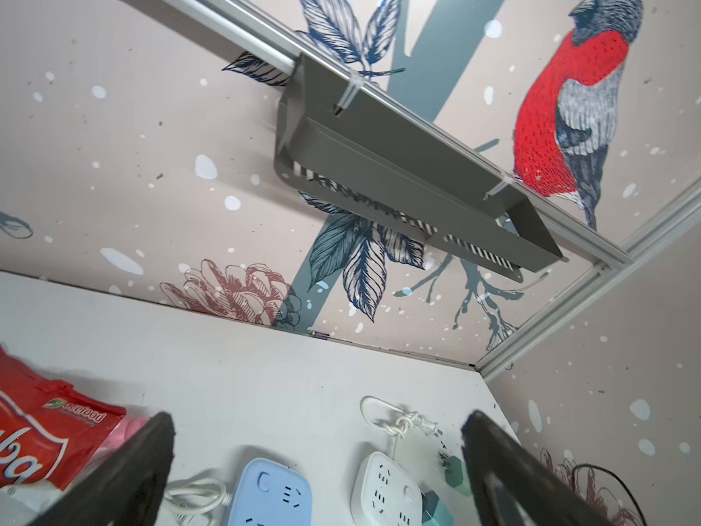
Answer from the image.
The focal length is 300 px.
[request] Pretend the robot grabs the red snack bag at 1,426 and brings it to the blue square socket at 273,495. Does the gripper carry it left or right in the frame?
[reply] Right.
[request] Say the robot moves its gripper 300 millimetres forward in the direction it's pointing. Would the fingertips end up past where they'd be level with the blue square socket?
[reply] Yes.
